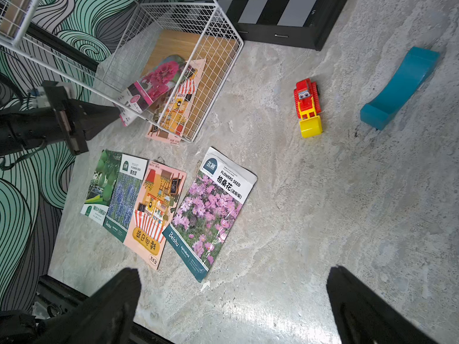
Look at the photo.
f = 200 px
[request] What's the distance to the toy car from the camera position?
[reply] 0.251 metres
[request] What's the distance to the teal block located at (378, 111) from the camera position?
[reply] 0.206 metres
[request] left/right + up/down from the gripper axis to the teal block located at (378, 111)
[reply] right: 0.156 metres / up: 0.043 metres
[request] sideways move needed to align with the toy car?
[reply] right: 0.098 metres
